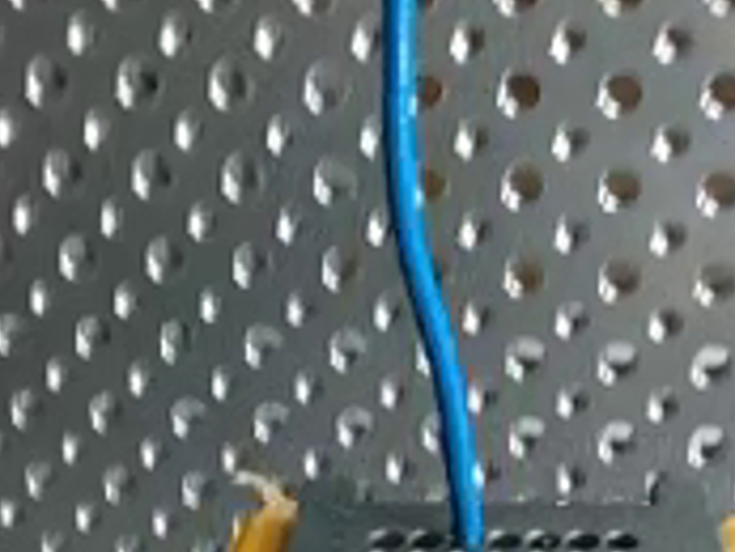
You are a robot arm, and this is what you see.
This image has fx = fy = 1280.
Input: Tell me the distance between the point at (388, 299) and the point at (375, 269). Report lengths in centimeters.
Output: Estimated: 0.7 cm.
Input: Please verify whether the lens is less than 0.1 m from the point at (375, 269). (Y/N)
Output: N.
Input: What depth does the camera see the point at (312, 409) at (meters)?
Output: Around 0.286 m.
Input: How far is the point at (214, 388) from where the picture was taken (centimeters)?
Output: Looks like 29.1 cm.
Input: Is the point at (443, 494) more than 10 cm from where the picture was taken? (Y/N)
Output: Y.
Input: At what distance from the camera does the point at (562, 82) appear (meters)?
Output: I'd say 0.243 m.
